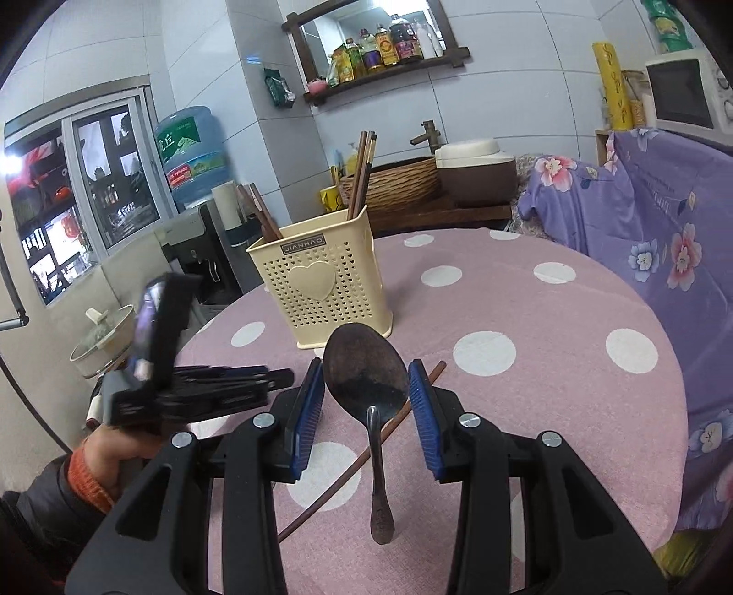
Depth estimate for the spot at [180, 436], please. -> The camera sees the spot at [180, 436] at a depth of 65 millimetres.
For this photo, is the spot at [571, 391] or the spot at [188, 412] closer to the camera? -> When the spot at [571, 391] and the spot at [188, 412] are compared by distance to the camera, the closer is the spot at [188, 412].
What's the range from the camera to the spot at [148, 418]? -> The spot at [148, 418] appears at a camera distance of 124 millimetres.
